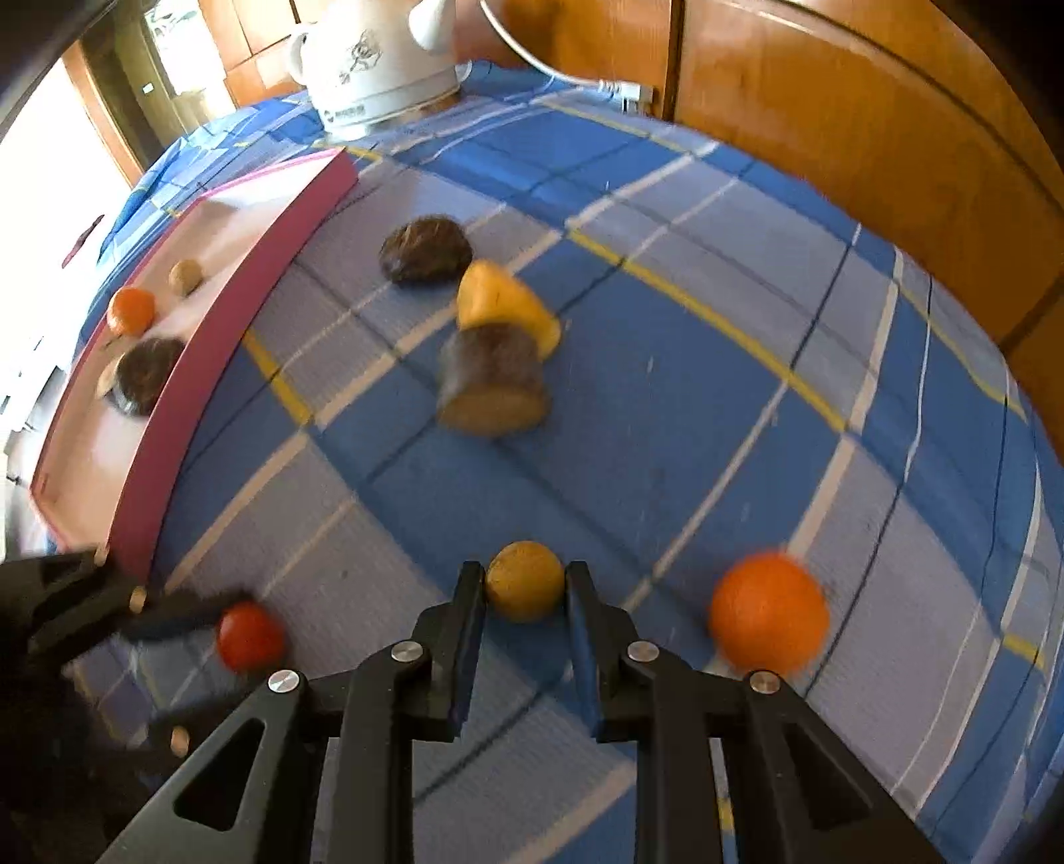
Would the small yellow-brown round fruit at [525, 581] be narrow enough to fit between fingers spread 10 millimetres apart?
Answer: no
In relation to the small yellow-brown round fruit at [525, 581], is the orange at [768, 615] right or left in the image?
Answer: right
